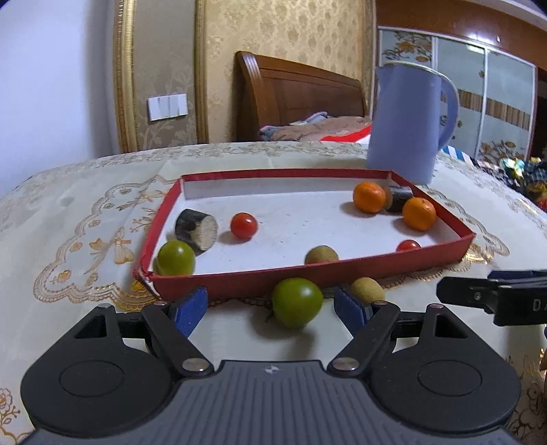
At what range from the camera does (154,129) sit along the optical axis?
2.736ft

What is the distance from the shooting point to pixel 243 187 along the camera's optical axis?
1.094ft

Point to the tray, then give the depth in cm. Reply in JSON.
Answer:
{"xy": [308, 274], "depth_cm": 17.7}

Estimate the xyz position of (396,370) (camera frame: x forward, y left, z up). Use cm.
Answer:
(5.3, -3.2, -3.7)

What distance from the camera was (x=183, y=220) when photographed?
0.725 ft

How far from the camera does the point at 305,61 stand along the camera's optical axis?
1.509 metres

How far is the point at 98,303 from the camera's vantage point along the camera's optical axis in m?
0.167

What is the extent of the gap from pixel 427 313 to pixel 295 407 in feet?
0.217

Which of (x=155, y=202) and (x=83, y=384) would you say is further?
(x=155, y=202)

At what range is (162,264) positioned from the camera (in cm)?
18.2

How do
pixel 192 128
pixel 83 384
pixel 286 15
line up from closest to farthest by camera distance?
pixel 83 384 → pixel 192 128 → pixel 286 15

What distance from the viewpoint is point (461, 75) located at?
215.1 centimetres

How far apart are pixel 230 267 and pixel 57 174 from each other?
588 millimetres

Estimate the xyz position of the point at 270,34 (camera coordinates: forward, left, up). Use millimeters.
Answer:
(1167, -1, 1109)

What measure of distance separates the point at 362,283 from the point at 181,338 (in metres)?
0.139

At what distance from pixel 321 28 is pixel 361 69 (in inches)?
39.24

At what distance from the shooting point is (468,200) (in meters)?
0.370

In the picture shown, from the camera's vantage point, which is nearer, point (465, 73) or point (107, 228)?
point (107, 228)
